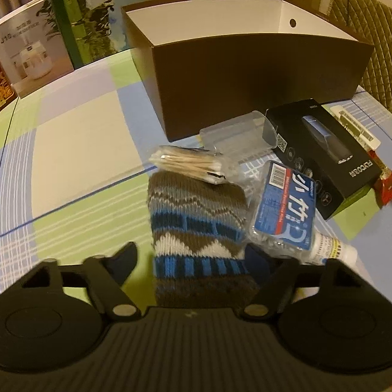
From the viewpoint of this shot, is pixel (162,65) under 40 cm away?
Yes.

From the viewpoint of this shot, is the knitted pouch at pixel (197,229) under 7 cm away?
No.

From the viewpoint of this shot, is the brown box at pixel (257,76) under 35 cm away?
Yes.

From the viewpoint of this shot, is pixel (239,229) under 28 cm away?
Yes.

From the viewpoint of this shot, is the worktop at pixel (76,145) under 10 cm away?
No.

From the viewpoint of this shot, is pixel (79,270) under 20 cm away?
Yes.

